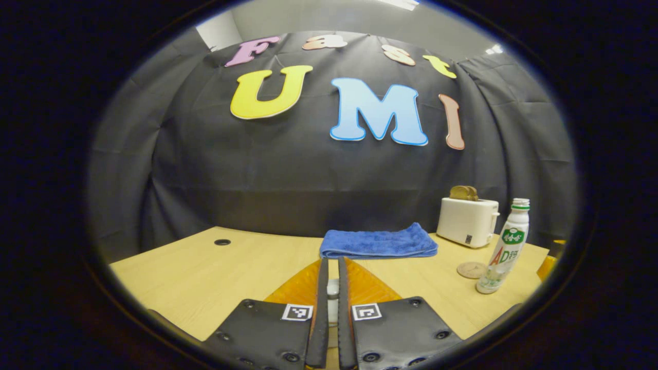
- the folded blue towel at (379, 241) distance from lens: 0.441 metres
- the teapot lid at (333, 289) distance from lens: 0.080 metres
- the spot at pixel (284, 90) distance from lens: 0.534 metres
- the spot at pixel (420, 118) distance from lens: 0.543 metres
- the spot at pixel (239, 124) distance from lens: 0.527 metres
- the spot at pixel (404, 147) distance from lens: 0.545 metres
